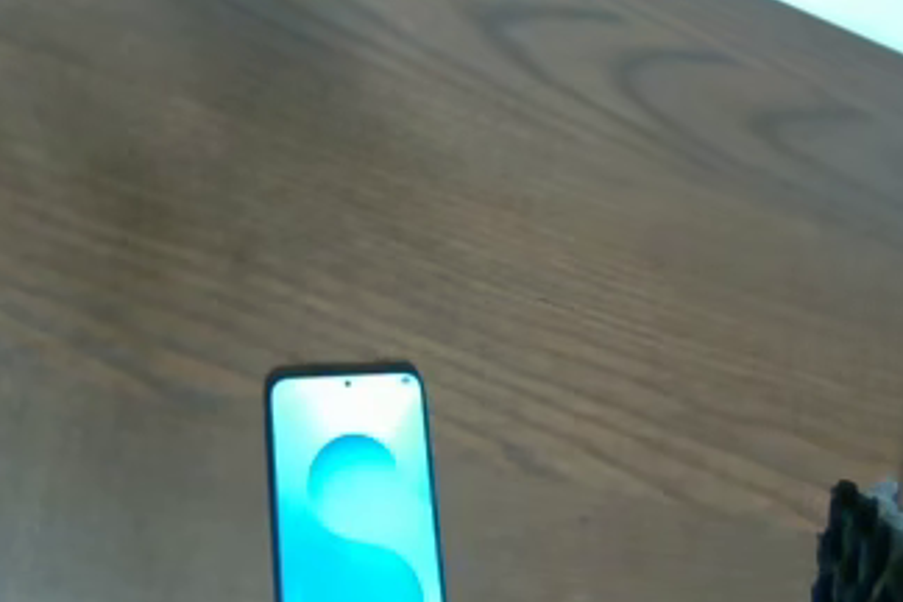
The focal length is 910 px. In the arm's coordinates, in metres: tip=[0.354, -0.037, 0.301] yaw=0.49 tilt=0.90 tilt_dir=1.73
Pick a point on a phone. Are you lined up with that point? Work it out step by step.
Phone: at (349, 450)
Where the gripper would land if lowered vertically: (104, 574)
Error right in the image: about 0.099 m
Error up in the image: about 0.054 m
Image right, in the arm's axes = (cos(yaw), sin(yaw)) = (cos(0.49), sin(0.49)) = (0.882, 0.471)
Image up, in the arm's axes = (-sin(yaw), cos(yaw)) = (-0.471, 0.882)
Move = error right * image right + error up * image up = 0.099 * (0.882, 0.471) + 0.054 * (-0.471, 0.882) = (0.062, 0.094) m
New position = tip + move = (0.354, -0.037) + (0.062, 0.094) = (0.416, 0.057) m
Length of the move = sqrt(0.062^2 + 0.094^2) = 0.113 m
Lined up (within 0.02 m)? 0.113 >= 0.02, so no
